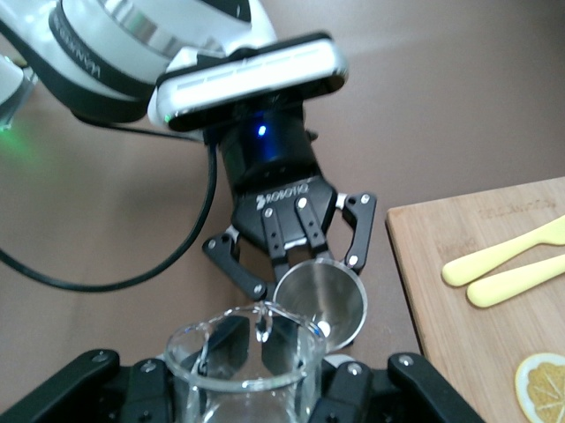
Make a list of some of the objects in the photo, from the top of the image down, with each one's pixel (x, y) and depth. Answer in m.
- yellow knife: [460, 271]; 0.298 m
- wooden cutting board: [479, 352]; 0.271 m
- lemon slice: [539, 381]; 0.252 m

